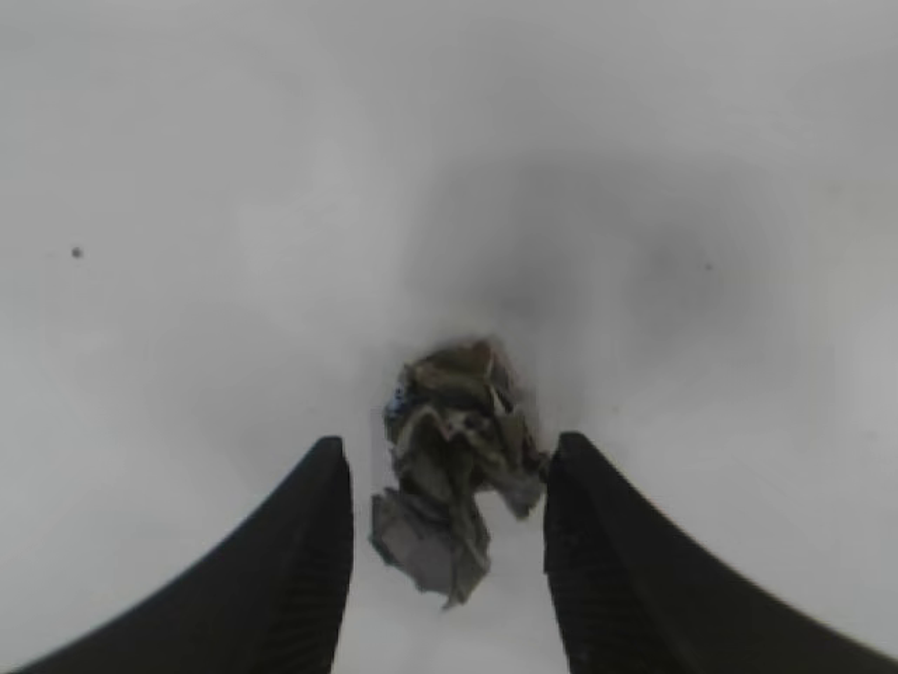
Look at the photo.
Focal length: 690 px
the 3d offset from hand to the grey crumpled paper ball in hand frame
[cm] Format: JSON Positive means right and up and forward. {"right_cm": 0.1, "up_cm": -0.1, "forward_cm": -0.6}
